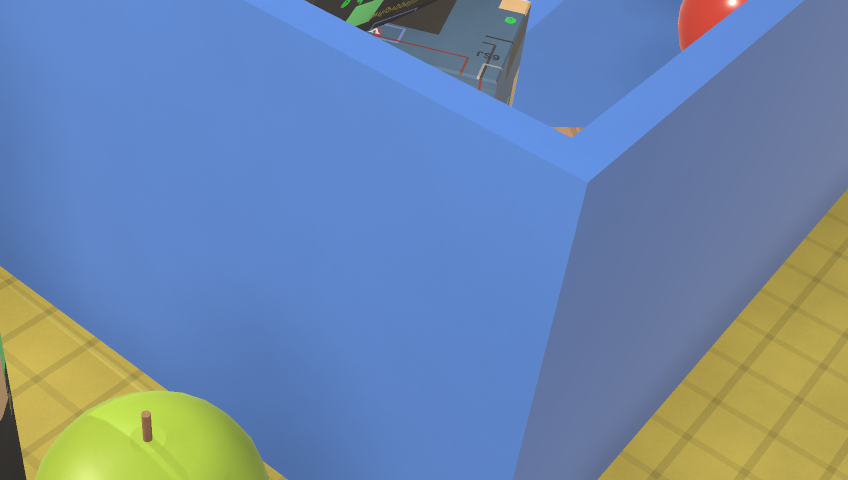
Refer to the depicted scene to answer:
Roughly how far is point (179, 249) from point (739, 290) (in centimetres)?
21.4

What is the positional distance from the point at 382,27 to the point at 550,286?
21.1 cm

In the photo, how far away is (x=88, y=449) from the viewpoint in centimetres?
31.7

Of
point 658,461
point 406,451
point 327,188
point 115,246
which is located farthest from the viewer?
point 658,461

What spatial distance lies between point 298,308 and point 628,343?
97mm

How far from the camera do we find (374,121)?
0.280m

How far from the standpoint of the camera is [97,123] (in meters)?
0.358

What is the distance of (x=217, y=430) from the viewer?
330 millimetres

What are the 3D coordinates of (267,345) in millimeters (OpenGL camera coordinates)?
(-47, -32, -358)

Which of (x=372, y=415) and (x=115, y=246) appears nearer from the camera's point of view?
(x=372, y=415)

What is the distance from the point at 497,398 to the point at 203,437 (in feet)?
0.275

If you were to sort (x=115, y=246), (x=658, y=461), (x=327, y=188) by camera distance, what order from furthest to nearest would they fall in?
(x=658, y=461)
(x=115, y=246)
(x=327, y=188)

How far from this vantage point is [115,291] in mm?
402

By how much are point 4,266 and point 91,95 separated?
12.5 cm

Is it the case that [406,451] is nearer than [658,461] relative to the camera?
Yes

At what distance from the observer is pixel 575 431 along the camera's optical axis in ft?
1.132

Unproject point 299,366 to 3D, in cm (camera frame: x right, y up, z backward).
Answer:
(-3.7, -3.8, -35.2)

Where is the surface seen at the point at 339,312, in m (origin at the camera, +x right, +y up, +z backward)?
(-0.023, -0.020, -0.326)

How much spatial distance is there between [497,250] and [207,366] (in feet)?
0.486

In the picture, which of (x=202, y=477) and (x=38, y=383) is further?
(x=38, y=383)

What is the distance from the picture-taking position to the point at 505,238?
27.1cm

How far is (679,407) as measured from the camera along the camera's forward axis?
43.4cm

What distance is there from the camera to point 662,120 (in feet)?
0.882
